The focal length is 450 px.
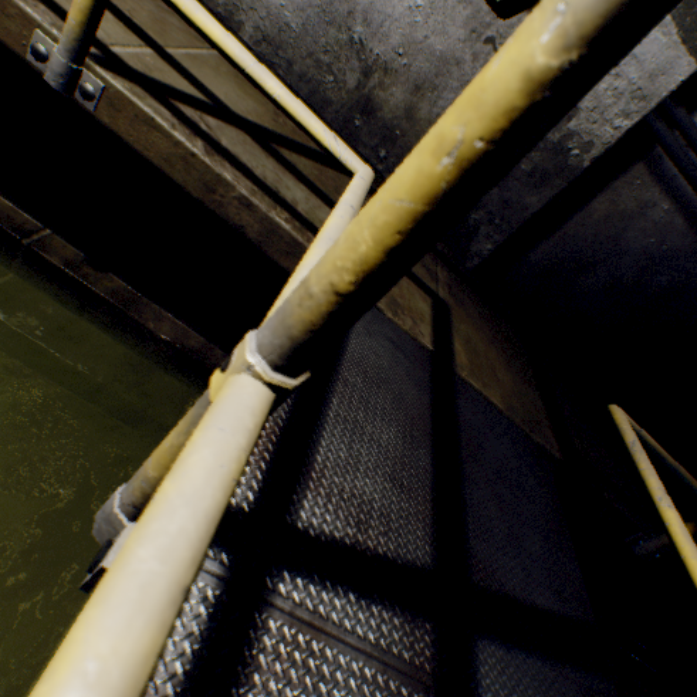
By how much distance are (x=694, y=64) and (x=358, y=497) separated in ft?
7.53

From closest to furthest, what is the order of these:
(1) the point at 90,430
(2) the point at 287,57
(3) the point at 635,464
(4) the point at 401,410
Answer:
1. (4) the point at 401,410
2. (3) the point at 635,464
3. (1) the point at 90,430
4. (2) the point at 287,57

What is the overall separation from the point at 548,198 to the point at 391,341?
57.5 inches

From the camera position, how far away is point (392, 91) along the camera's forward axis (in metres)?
2.30

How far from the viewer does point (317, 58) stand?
2.29 metres

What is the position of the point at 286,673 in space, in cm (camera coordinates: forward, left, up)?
(55, 8, -40)

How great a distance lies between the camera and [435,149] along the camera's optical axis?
0.98 feet

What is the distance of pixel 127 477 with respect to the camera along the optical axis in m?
1.60

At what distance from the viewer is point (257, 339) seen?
1.36ft

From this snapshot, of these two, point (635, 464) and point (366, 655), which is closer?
point (366, 655)

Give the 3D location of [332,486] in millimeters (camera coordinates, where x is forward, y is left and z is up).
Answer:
(804, 25, -246)

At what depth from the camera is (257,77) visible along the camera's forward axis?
109 cm

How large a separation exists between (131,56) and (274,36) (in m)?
1.18

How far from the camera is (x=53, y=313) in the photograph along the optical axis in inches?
66.1

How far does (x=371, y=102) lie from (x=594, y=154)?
111 cm

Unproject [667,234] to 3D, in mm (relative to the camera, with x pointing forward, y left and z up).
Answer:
(2432, -1773, 626)

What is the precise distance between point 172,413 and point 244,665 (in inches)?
52.0

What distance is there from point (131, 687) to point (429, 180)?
329 mm

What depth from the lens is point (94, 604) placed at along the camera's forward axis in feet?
0.80

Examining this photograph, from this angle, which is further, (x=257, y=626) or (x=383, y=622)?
(x=383, y=622)

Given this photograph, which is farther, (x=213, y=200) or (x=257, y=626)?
(x=213, y=200)

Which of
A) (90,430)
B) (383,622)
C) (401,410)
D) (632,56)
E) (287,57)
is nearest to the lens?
(383,622)

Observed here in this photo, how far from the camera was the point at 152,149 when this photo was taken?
1253 mm
